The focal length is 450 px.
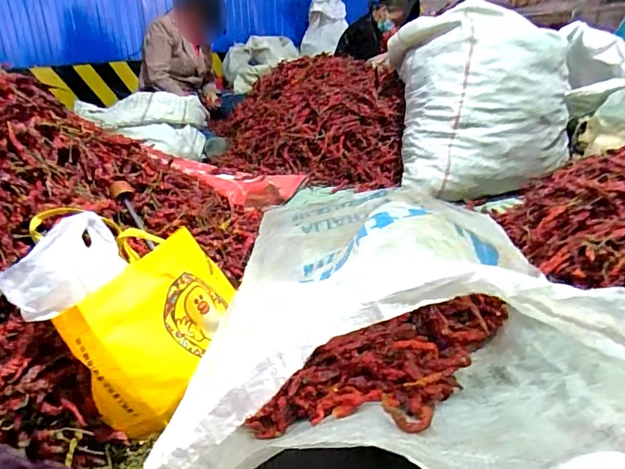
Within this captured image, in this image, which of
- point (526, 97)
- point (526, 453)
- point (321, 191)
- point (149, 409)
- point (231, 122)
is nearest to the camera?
point (526, 453)

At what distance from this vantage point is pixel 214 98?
2.320m

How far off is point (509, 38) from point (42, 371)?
1.390 m

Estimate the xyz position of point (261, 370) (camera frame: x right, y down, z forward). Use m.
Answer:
(-0.039, 0.102, 0.332)

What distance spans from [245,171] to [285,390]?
1121 millimetres

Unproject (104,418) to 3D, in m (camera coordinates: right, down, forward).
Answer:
(-0.243, 0.215, 0.502)

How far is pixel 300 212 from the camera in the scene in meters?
0.996

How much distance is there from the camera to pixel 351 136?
5.062 ft

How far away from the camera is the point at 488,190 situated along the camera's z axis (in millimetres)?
1359

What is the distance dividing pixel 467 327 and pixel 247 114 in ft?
4.261

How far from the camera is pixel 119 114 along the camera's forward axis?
1669 millimetres

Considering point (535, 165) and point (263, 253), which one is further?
point (535, 165)

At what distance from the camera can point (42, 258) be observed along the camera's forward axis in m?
0.482

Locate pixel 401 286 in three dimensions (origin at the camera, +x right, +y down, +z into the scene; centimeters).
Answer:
(5.9, 3.5, 30.8)

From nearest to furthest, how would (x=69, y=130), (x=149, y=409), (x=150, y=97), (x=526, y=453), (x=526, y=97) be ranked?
1. (x=526, y=453)
2. (x=149, y=409)
3. (x=69, y=130)
4. (x=526, y=97)
5. (x=150, y=97)

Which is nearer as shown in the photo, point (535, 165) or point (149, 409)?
point (149, 409)

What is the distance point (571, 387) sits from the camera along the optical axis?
0.512 meters

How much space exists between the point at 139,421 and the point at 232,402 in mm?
249

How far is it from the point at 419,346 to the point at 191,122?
138.2 centimetres

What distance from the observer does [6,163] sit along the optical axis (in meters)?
0.657

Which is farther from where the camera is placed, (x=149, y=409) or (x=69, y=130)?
(x=69, y=130)

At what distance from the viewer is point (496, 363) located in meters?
0.642

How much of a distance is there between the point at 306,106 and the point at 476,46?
57.2cm
